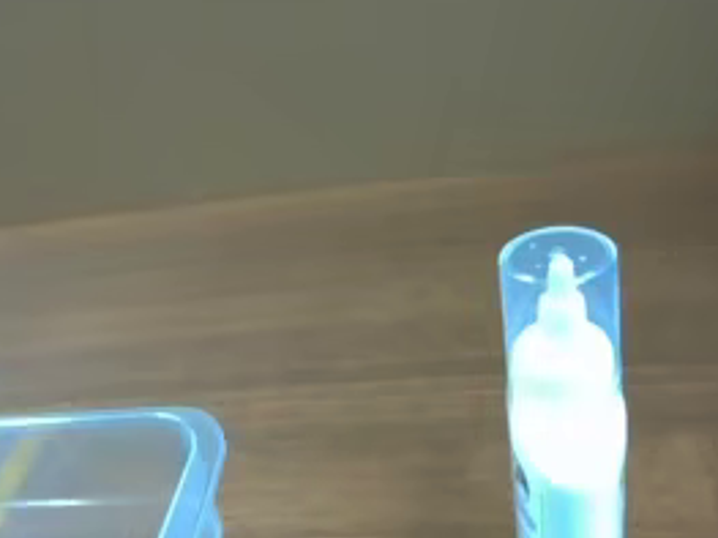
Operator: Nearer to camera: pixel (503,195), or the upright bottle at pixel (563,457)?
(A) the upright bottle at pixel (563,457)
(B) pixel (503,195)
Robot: (A) the upright bottle at pixel (563,457)
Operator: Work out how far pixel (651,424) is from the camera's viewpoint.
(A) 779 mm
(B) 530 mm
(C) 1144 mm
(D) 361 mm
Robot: (D) 361 mm
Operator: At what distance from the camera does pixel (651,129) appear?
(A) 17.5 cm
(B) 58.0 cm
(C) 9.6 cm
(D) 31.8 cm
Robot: (B) 58.0 cm
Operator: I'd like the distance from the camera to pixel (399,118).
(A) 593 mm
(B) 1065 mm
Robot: (A) 593 mm
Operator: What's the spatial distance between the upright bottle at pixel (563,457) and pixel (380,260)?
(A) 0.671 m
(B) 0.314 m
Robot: (B) 0.314 m
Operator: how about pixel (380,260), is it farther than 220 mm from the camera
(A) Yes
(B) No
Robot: (A) Yes
